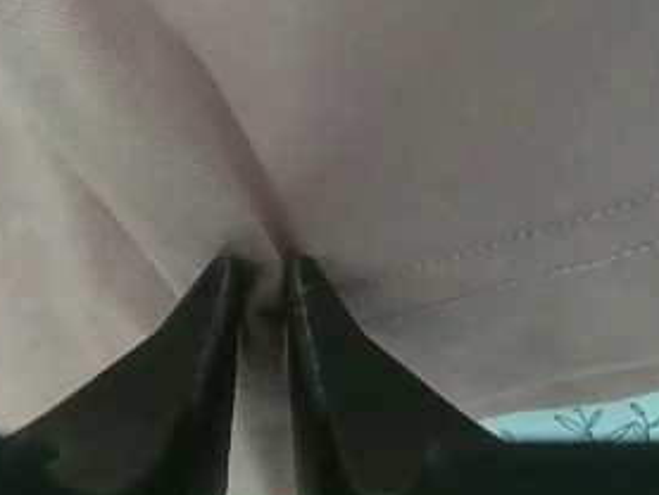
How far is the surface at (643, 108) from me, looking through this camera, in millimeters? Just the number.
121

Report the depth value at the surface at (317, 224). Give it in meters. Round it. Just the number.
0.14

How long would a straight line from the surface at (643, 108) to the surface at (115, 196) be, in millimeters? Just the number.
78

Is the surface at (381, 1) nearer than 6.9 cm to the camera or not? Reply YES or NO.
NO

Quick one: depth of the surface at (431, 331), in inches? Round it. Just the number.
6

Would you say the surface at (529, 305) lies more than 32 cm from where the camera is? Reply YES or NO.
NO

